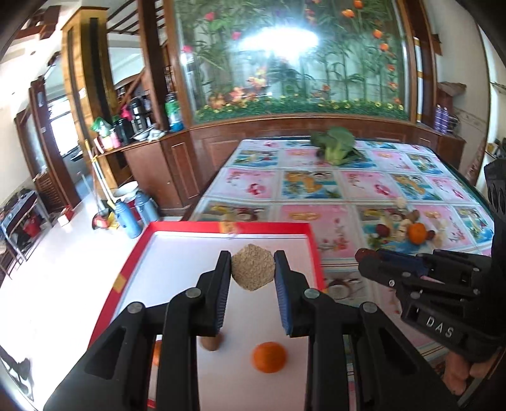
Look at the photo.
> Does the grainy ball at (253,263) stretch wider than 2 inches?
No.
